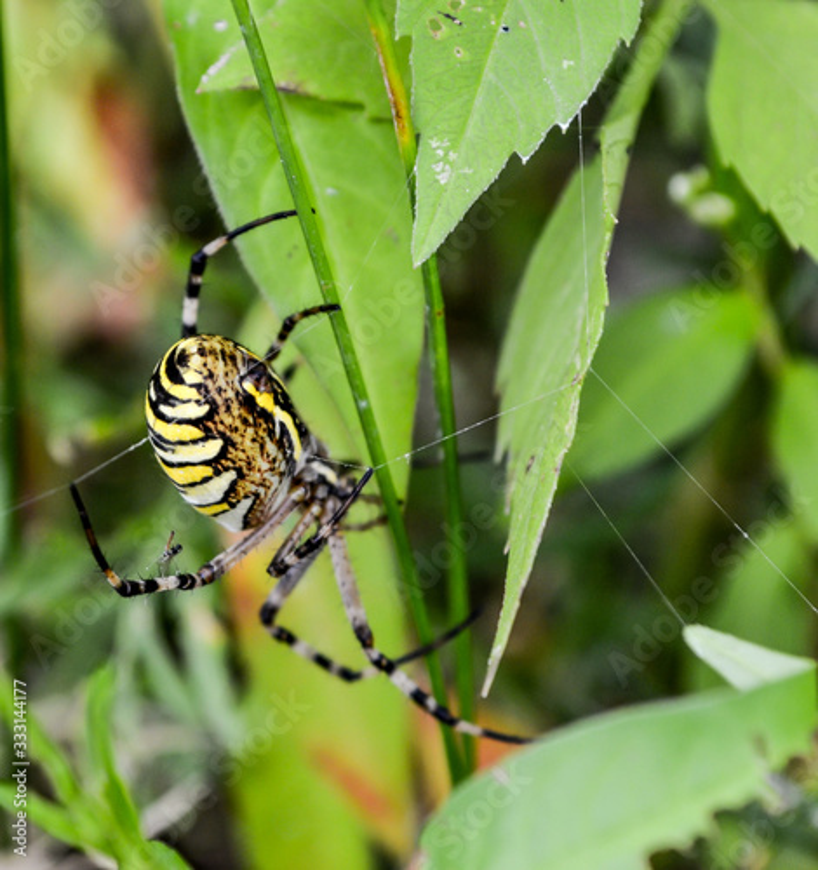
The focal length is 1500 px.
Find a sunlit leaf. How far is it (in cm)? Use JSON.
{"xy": [660, 376], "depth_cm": 12.5}
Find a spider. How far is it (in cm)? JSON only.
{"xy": [258, 482], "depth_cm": 11.1}
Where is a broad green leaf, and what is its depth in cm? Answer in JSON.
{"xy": [547, 369], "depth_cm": 9.3}
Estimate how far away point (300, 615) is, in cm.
13.4
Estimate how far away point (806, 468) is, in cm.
11.9
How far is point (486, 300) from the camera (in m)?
0.160
